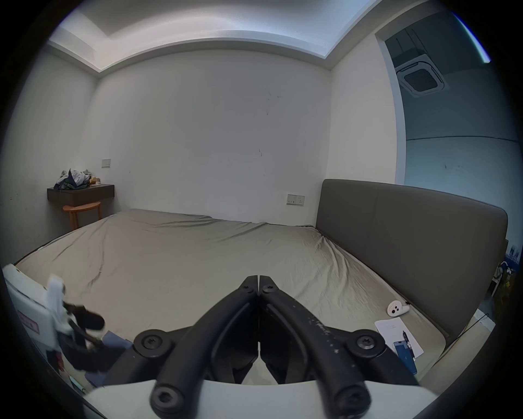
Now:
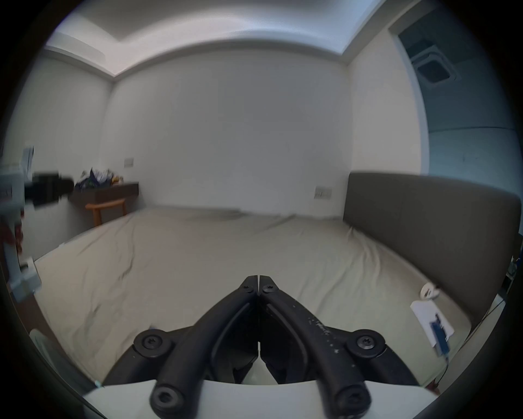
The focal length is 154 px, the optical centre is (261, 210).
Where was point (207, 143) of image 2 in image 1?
[182, 147]
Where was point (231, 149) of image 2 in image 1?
[204, 154]
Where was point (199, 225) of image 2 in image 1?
[168, 231]
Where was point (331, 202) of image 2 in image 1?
[303, 210]
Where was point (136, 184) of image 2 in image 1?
[112, 186]
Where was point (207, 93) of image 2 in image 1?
[185, 97]
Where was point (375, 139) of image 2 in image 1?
[351, 148]
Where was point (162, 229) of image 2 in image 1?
[132, 234]
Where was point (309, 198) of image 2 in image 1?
[281, 205]
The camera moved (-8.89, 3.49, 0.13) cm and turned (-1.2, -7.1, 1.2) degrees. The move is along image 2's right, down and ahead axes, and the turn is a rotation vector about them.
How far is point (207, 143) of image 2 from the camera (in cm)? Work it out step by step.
Same point in image 1: (182, 147)
Lens distortion: too large to triangulate
Depth by eye: about 132.2 cm
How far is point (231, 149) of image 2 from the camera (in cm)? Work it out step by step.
Same point in image 1: (204, 154)
Lens distortion: too large to triangulate
Depth by eye: about 133.9 cm
